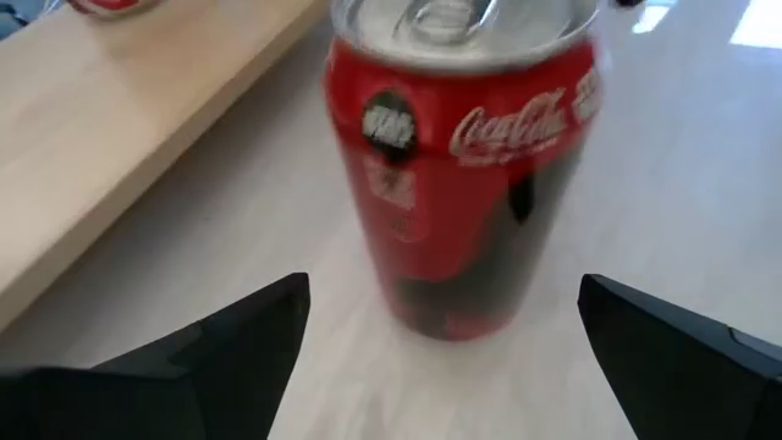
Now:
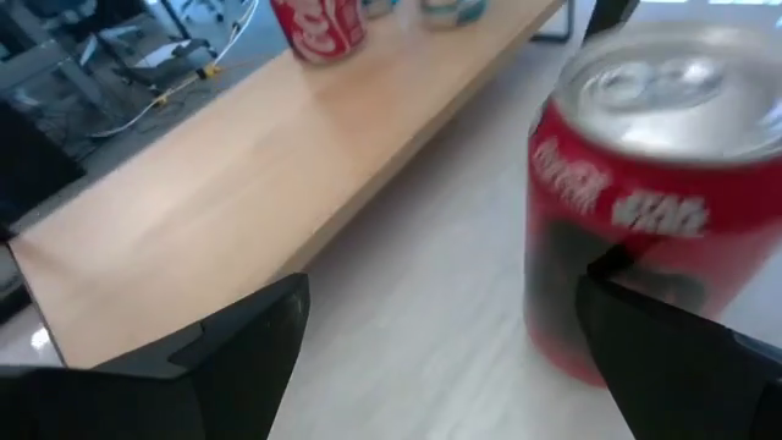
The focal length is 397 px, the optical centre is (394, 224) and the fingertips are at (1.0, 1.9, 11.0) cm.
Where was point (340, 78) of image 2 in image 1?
[137, 31]
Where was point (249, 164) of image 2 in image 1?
[19, 133]
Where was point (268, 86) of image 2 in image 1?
[45, 41]
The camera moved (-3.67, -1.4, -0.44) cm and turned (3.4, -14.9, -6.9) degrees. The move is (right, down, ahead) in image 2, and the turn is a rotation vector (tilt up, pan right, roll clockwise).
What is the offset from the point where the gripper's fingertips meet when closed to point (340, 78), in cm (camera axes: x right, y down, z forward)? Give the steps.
Same point in image 1: (137, 31)
Lens distortion: small
Corrected for the turn = (137, 31) rotated by (-3.4, 14.9, 6.9) degrees = (288, 59)
Shift in x = 288 − 340 = -52 px
Pixels from centre = 288 − 394 = -106 px
Depth = (focal length × move right − pixels from centre × move ahead) ÷ shift = (397 × (-3.67) − (-106) × (-0.44)) ÷ (-52) = (-1456.99 − 46.64) ÷ (-52) = -1503.63 ÷ (-52) = 28.9 cm
Right of the camera = (x − centre x) × depth ÷ focal length = (340 − 394) × 28.9 ÷ 397 = -3.9 cm
Down from the camera = (y − centre y) × depth ÷ focal length = (78 − 224) × 28.9 ÷ 397 = -10.6 cm
From the fingertips = (right, down, depth) − fingertips = (-3.9, -10.6, 28.9) − (1.0, 1.9, 11.0) = (-4.9, -12.5, 17.9) cm
Between the fingers? no
